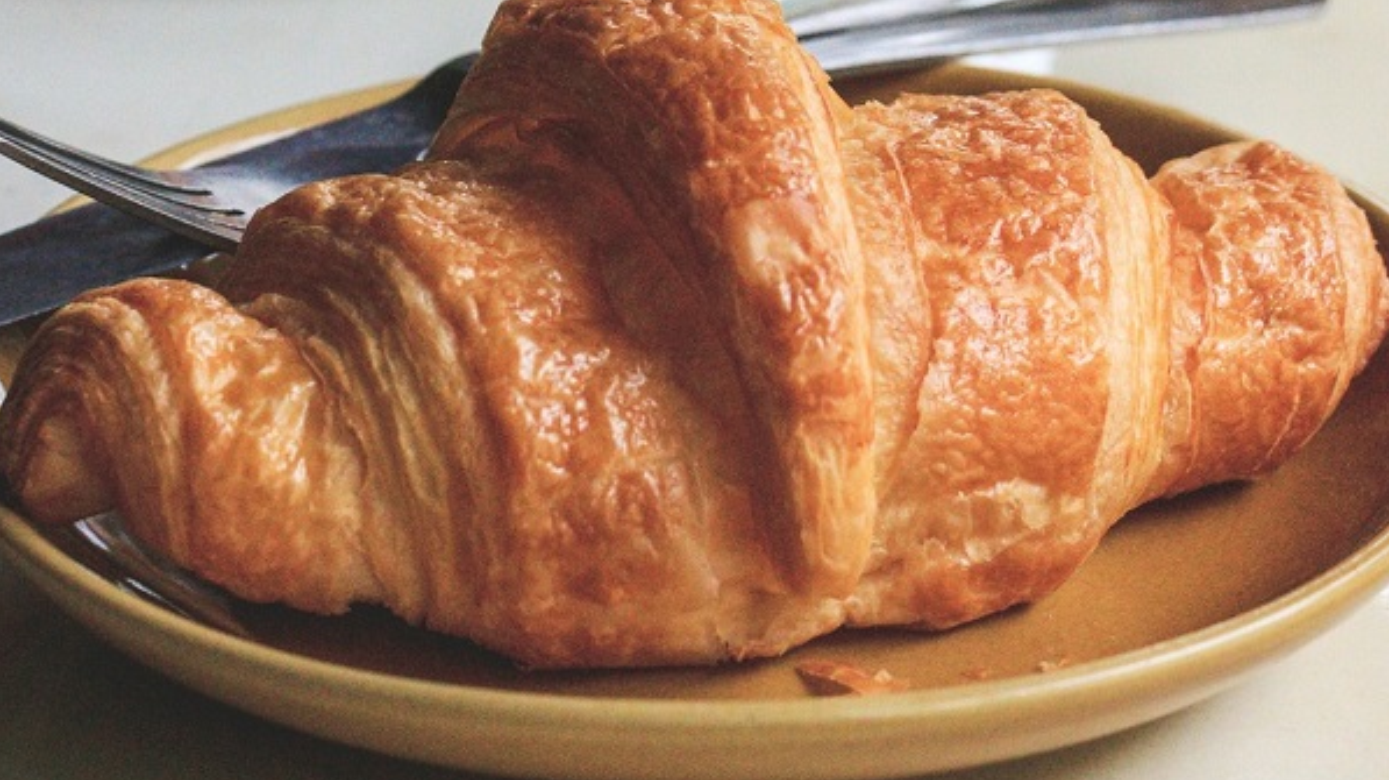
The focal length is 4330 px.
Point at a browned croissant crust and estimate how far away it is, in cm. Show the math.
Location: (706, 355)
Endpoints: (1, 415), (1387, 285)
Size in pixels = √((1387 - 1)² + (415 - 285)²) = 1392 px
Real size ≈ 14.0 cm
Depth = focal length × real size / size in pixels = 4330 × 14.0 / 1392 = 43.5 cm
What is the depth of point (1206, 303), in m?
0.458
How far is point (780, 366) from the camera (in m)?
0.421
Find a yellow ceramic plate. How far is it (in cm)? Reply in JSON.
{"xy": [936, 685], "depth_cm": 43.6}
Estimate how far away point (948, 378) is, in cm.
43.6
